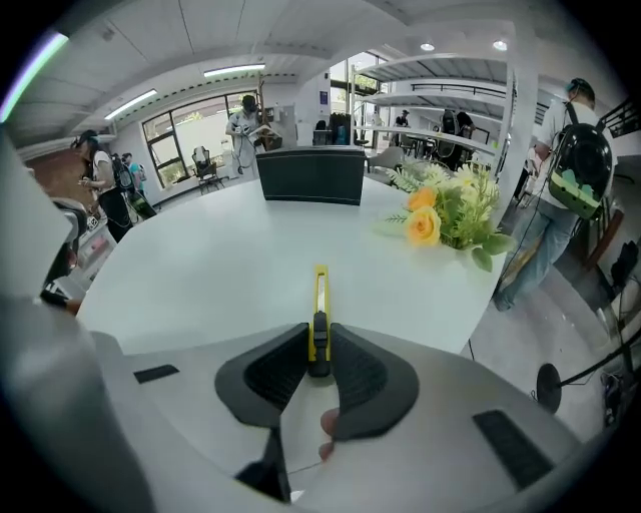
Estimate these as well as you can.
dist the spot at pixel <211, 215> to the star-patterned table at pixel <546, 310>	not in frame
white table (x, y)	<210, 261>
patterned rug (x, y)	patterned rug not found
